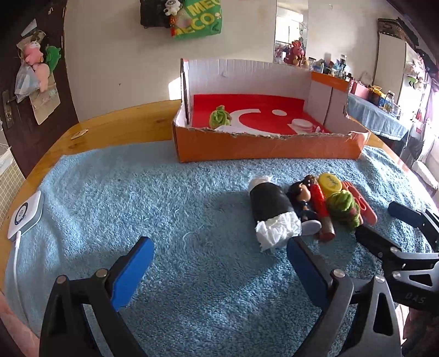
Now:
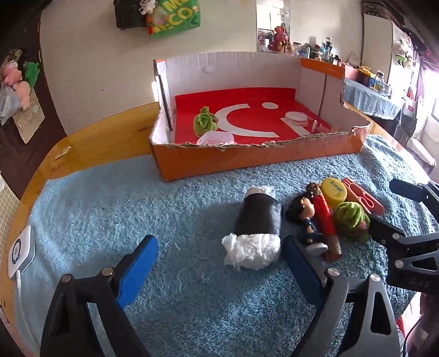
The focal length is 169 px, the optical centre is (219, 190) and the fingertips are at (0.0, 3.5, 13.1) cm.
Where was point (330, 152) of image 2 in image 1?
[329, 154]
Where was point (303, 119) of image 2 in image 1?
[307, 126]
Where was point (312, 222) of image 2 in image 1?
[308, 204]
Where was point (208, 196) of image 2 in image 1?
[218, 177]
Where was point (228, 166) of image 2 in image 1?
[238, 154]
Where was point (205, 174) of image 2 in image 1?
[217, 160]
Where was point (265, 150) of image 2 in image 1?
[270, 141]
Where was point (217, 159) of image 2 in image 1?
[229, 146]
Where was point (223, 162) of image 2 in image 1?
[233, 150]
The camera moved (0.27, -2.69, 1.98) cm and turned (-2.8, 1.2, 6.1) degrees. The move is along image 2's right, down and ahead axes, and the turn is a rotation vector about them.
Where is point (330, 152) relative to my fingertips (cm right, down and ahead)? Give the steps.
Same point in image 1: (329, 154)
Lens distortion: too large to triangulate
Estimated depth ≈ 17.5 cm
Right of the camera ≈ 13.9 cm
Down from the camera ≈ -4.8 cm
Offset = (right, down, depth) − fingertips = (13.9, -4.8, 17.5) − (0.0, 3.5, 13.1) = (13.9, -8.3, 4.4) cm
Between the fingers? no
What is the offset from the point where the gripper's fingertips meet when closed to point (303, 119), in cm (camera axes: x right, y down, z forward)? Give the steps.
Same point in image 1: (307, 126)
Lens distortion: too large to triangulate
Estimated depth ≈ 22.4 cm
Right of the camera ≈ 13.0 cm
Down from the camera ≈ -11.1 cm
Offset = (right, down, depth) − fingertips = (13.0, -11.1, 22.4) − (0.0, 3.5, 13.1) = (13.0, -14.6, 9.3) cm
Between the fingers? no
